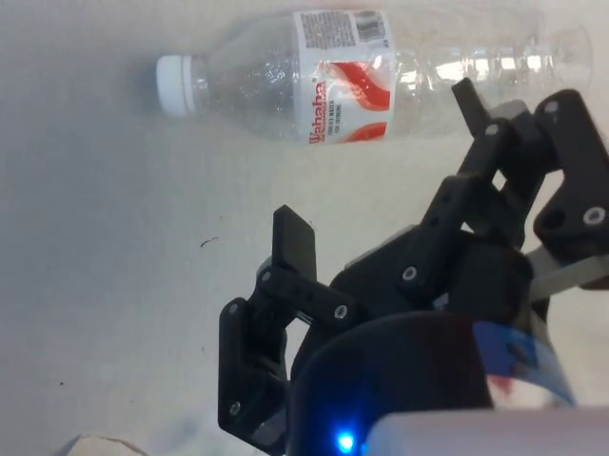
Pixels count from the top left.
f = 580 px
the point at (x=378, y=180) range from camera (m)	0.409
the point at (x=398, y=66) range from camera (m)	0.289
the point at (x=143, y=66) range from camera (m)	0.336
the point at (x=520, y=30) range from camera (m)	0.346
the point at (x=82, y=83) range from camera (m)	0.339
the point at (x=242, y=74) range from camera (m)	0.292
